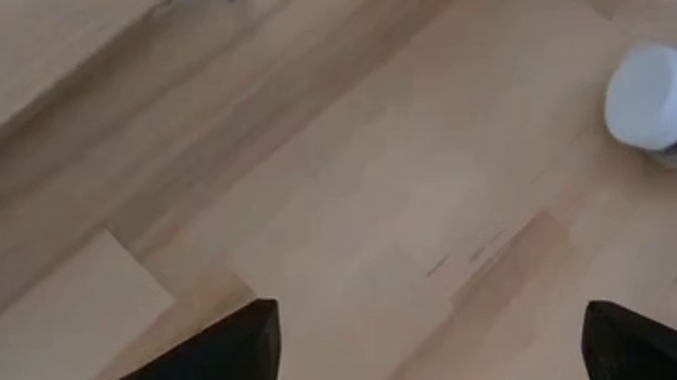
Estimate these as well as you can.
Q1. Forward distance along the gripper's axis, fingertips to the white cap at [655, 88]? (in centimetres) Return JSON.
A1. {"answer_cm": 20.2}

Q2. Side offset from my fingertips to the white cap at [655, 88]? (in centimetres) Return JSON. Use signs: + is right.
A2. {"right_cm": 12.1}

